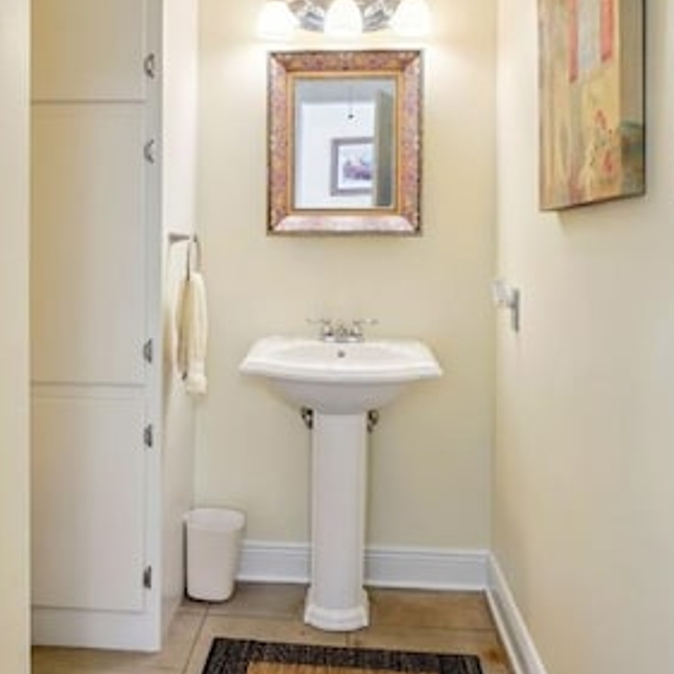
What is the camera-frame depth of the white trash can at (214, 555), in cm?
273.2
